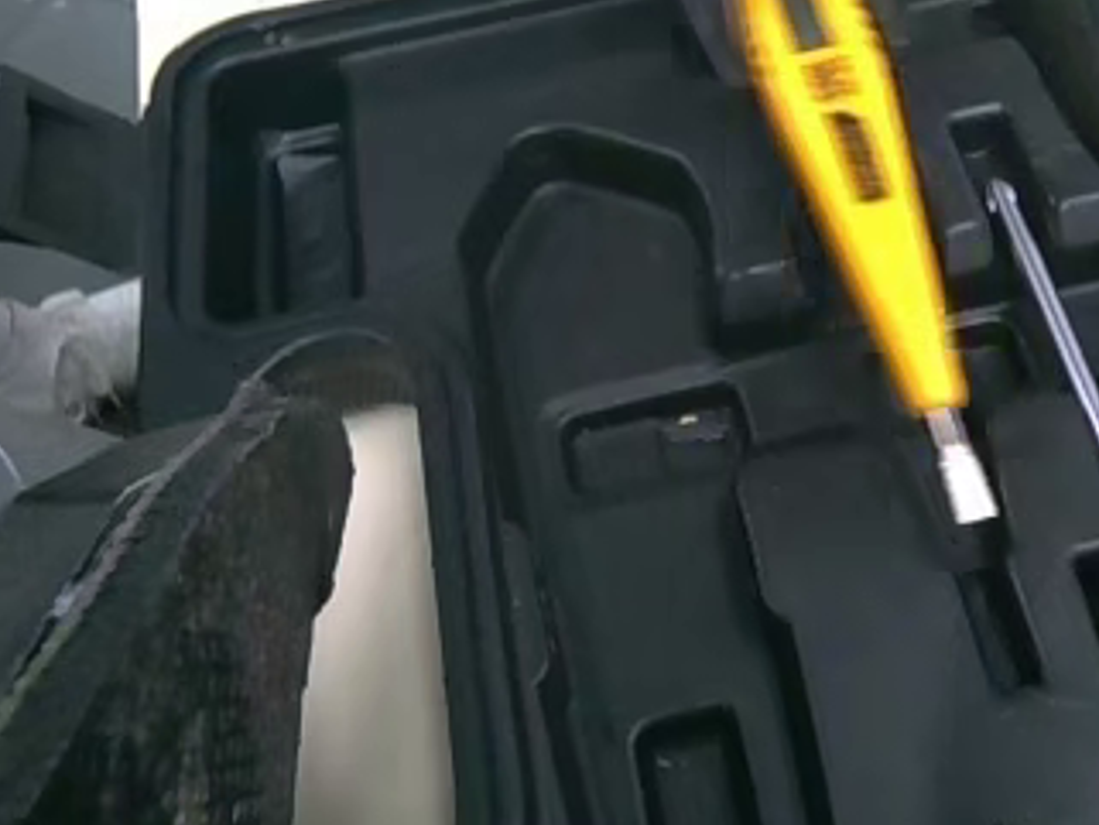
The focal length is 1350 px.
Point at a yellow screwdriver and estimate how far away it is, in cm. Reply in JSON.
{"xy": [819, 73], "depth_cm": 19.9}
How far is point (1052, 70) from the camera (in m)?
0.232
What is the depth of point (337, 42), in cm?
24.4
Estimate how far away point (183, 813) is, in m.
0.068
